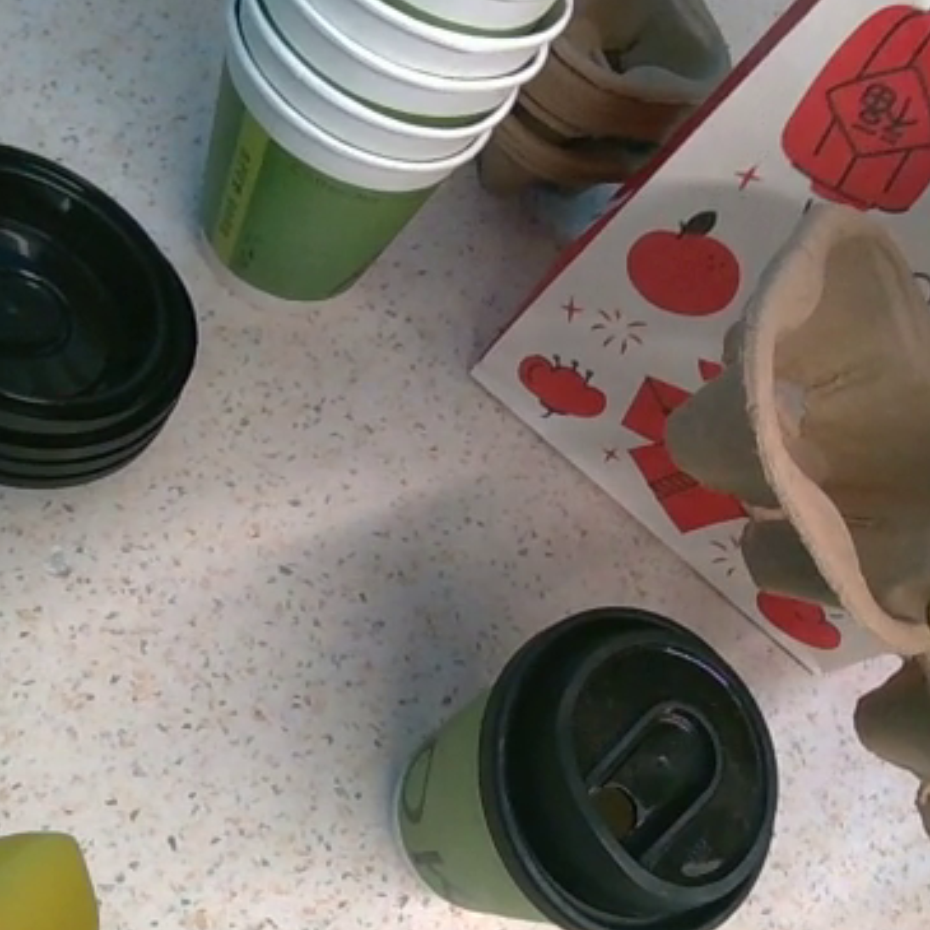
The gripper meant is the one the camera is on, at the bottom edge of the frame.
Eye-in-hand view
(1) fingertips—the brown pulp cup carrier at pixel <837, 424> distance? Report lengths in millimeters. Roughly is fine. Don't use digits.
Solution: Two hundred twenty-six millimetres.
